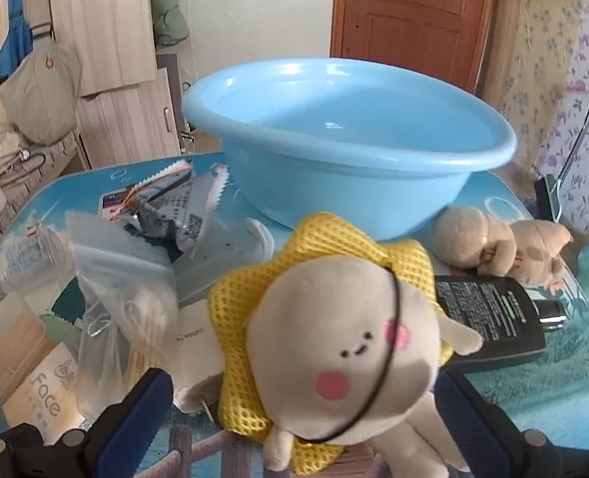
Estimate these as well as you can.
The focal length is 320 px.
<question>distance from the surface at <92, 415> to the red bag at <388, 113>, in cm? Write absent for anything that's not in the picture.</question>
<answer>absent</answer>
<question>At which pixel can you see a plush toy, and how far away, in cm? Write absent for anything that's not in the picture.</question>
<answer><360, 348>, 9.9 cm</answer>
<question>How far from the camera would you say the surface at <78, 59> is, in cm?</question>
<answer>The distance between the lens and the surface at <78, 59> is 67.4 cm.</answer>
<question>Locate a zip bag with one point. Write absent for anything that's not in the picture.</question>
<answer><121, 301></answer>
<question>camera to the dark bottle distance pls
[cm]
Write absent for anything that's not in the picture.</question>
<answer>Measured from the camera, the dark bottle is 14.9 cm away.</answer>
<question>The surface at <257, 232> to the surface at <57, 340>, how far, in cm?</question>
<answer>A string stretched from the surface at <257, 232> to the surface at <57, 340> would measure 16.0 cm.</answer>
